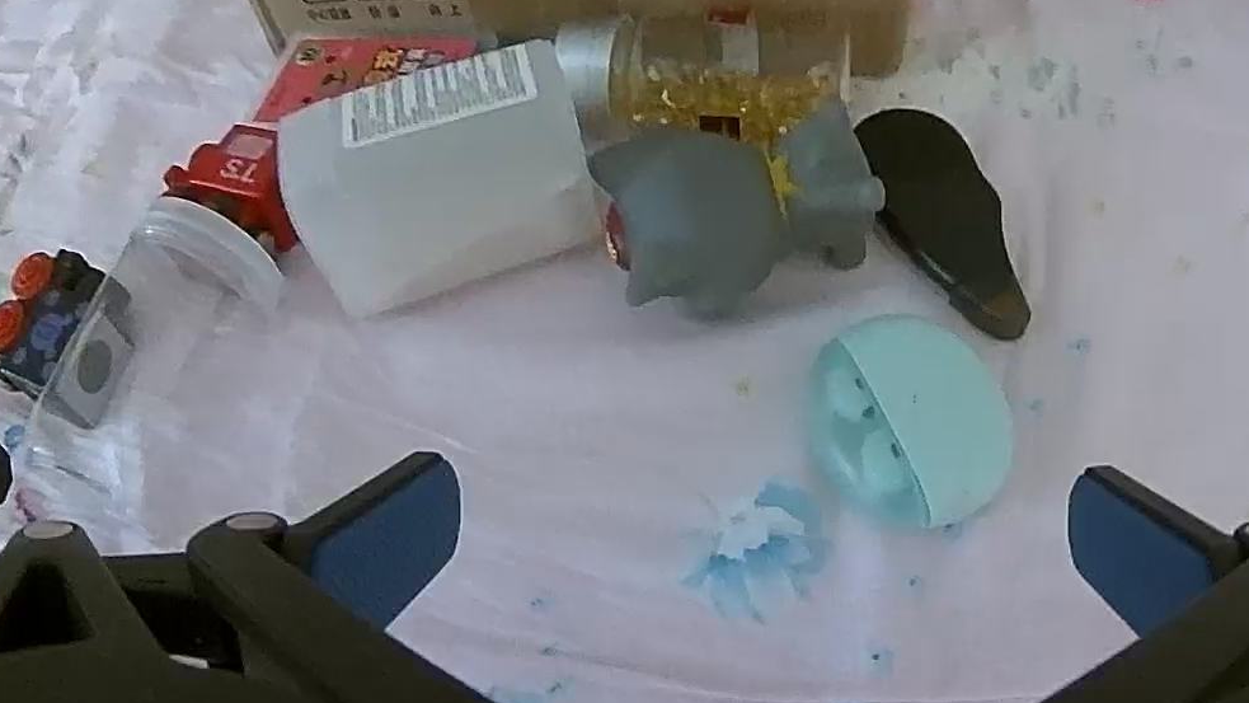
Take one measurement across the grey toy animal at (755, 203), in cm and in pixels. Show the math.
True span ≈ 7.2 cm
Edge pixels: (611, 244), (870, 172)
Apparent span = √((870 − 611)² + (244 − 172)²) = 269 px
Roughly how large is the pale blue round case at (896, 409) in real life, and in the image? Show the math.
True span ≈ 5.8 cm
Edge pixels: (829, 342), (988, 501)
Apparent span = √((988 − 829)² + (501 − 342)²) = 225 px
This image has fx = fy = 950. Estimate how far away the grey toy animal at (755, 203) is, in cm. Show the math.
Distance = focal length × true span ÷ apparent span = 950 × 7.2 ÷ 269 = 25.4 cm
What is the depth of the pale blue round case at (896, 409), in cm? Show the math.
Distance = focal length × true span ÷ apparent span = 950 × 5.8 ÷ 225 = 24.5 cm
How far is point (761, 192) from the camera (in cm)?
25.4
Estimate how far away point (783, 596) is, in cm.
22.3
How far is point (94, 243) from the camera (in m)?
0.294
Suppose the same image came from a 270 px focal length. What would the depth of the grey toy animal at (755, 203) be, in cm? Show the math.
Distance = focal length × true span ÷ apparent span = 270 × 7.2 ÷ 269 = 7.2 cm
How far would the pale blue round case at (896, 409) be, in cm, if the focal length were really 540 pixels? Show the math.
Distance = focal length × true span ÷ apparent span = 540 × 5.8 ÷ 225 = 13.9 cm
